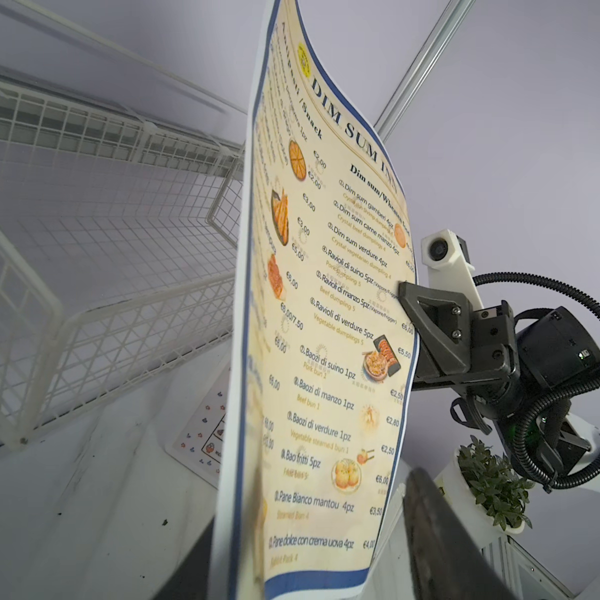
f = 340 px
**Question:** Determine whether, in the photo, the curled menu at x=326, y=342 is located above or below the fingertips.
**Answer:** above

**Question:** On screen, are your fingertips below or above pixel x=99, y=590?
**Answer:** above

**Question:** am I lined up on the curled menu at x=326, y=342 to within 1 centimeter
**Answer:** no

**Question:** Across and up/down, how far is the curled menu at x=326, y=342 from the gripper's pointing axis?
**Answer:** left 0.3 inches, down 0.9 inches

